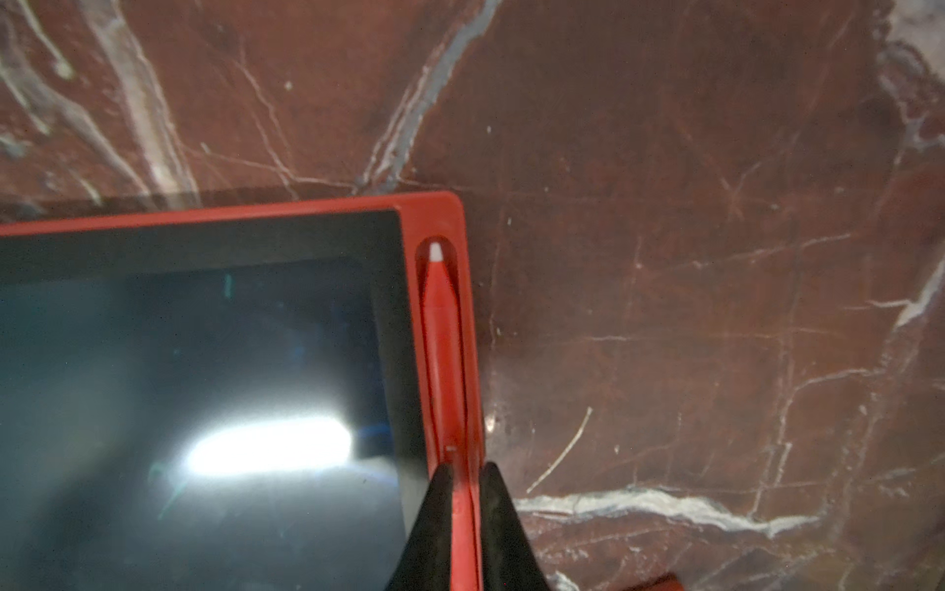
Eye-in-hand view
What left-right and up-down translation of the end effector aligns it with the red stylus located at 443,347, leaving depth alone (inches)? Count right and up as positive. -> (-0.2, 1.5)
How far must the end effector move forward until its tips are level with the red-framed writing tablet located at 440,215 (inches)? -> 0.6
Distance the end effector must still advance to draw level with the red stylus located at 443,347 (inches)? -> 0.3
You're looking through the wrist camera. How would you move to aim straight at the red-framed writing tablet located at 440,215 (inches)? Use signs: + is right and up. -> (-0.3, 2.6)
